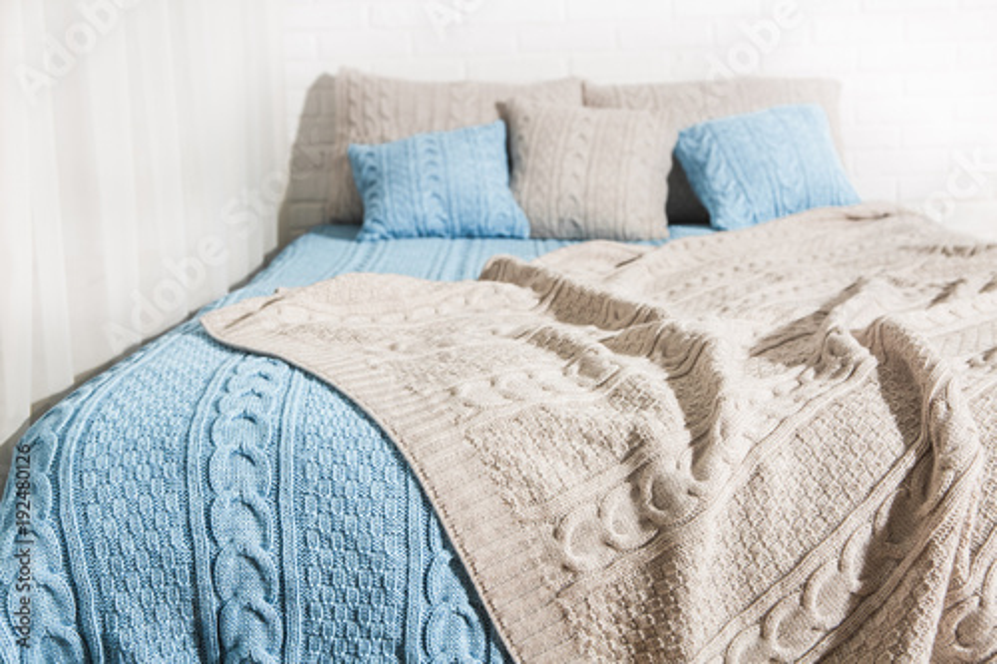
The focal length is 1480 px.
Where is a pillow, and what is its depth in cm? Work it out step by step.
Pixel: (712, 108)
Endpoints: (587, 104), (840, 92)
Span in pixels = sqrt((840 - 587)**2 + (104 - 92)**2) = 253 px
Actual span ~ 66.6 cm
Depth = focal length * actual span / span in pixels = 1480 * 66.6 / 253 = 389.6 cm
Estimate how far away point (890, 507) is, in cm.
221.4
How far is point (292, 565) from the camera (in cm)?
223.6
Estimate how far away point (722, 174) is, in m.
3.673
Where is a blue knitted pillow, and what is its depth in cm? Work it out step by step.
Pixel: (764, 166)
Endpoints: (682, 166), (840, 164)
Span in pixels = sqrt((840 - 682)**2 + (166 - 164)**2) = 158 px
Actual span ~ 39.2 cm
Depth = focal length * actual span / span in pixels = 1480 * 39.2 / 158 = 367.2 cm
